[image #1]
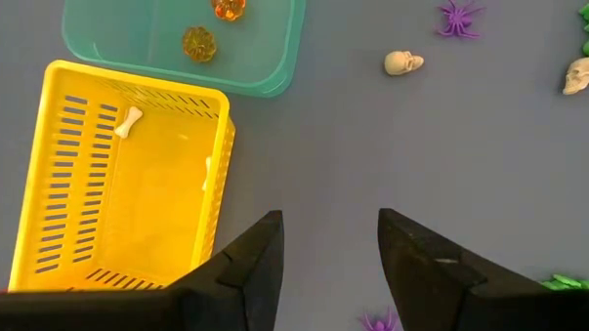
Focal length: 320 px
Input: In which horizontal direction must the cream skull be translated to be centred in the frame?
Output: left
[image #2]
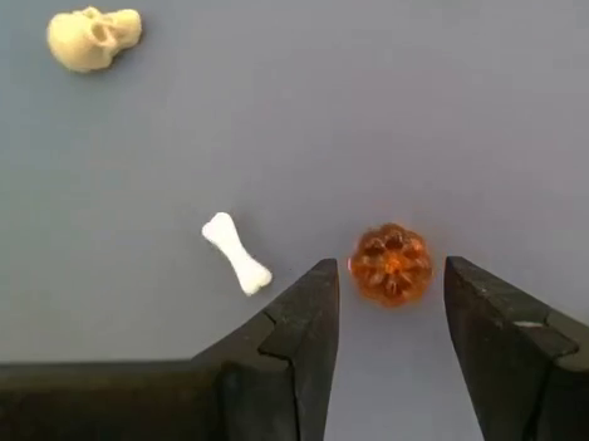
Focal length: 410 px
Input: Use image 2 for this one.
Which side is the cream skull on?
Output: left
